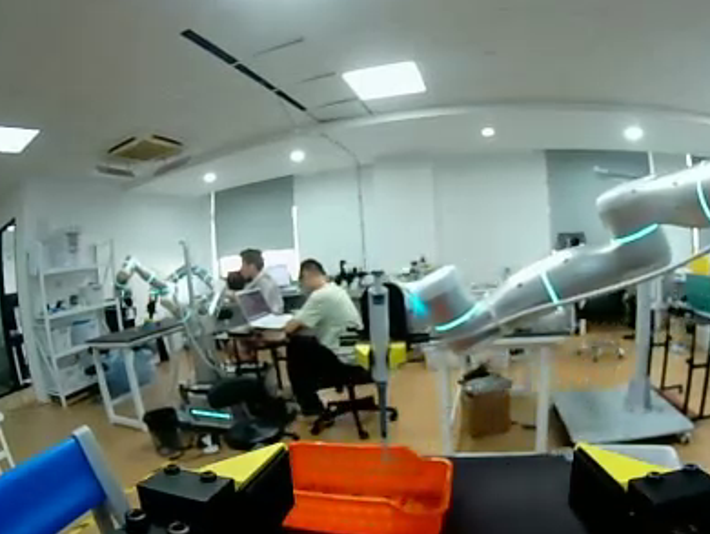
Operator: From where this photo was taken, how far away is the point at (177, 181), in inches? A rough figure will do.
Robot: ~204in
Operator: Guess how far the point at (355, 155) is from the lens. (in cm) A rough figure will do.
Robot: ~512cm
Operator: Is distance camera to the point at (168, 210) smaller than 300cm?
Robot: No
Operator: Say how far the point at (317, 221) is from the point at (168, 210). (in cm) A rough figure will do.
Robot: ~248cm
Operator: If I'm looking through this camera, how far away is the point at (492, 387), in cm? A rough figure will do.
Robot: ~217cm
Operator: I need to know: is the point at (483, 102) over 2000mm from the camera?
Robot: Yes
